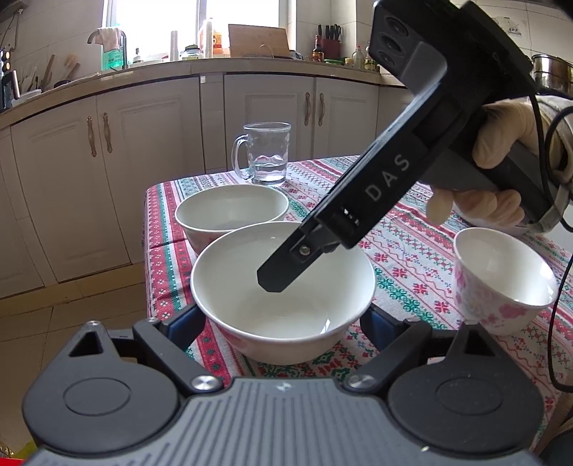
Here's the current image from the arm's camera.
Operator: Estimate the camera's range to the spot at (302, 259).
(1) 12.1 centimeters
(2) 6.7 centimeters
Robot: (1) 12.1 centimeters
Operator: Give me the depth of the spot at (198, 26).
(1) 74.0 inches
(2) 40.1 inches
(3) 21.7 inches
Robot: (2) 40.1 inches
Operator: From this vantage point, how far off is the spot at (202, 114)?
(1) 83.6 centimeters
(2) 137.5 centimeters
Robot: (1) 83.6 centimeters
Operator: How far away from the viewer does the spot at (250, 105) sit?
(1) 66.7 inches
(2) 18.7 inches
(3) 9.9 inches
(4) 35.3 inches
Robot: (4) 35.3 inches
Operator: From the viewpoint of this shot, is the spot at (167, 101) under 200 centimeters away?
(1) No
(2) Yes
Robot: (2) Yes
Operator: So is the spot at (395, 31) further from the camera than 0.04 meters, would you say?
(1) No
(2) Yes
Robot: (2) Yes
